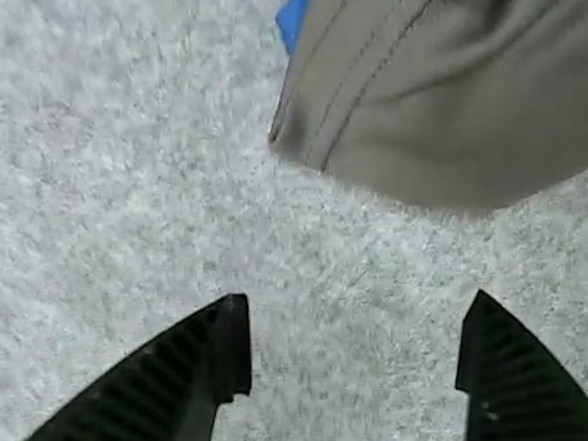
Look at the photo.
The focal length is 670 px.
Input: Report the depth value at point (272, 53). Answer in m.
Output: 0.192 m
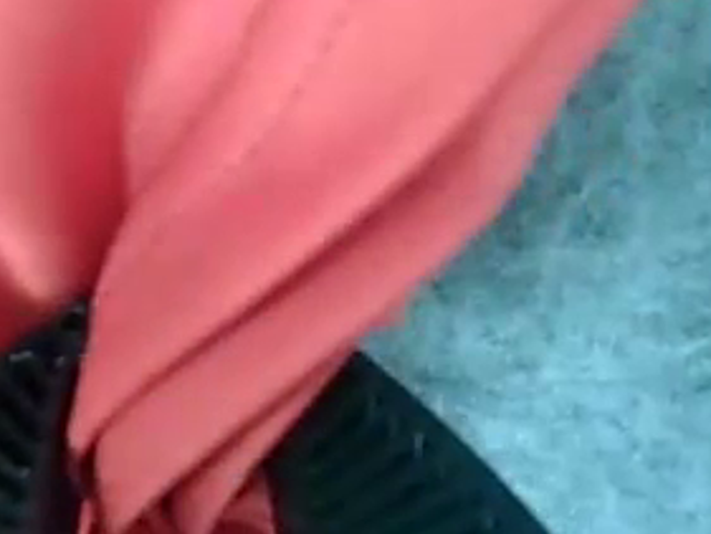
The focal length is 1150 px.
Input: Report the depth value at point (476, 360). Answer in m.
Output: 0.129 m
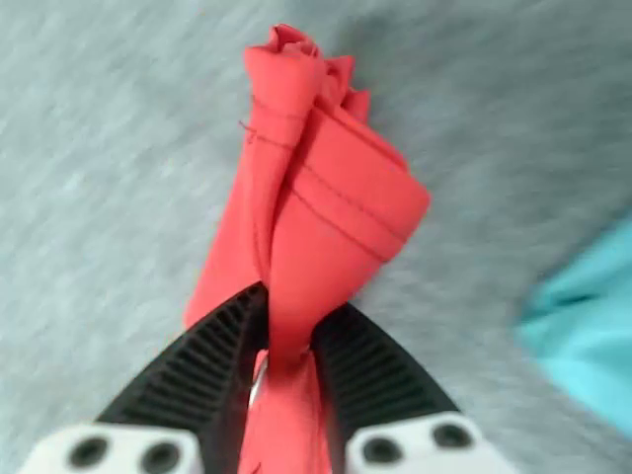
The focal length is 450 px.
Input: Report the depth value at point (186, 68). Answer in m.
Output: 0.250 m
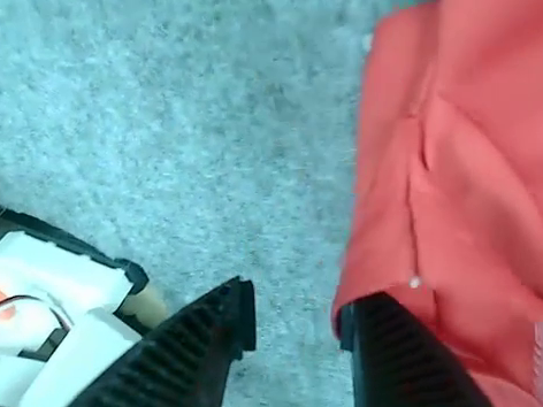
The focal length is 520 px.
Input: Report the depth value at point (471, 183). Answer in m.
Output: 0.128 m
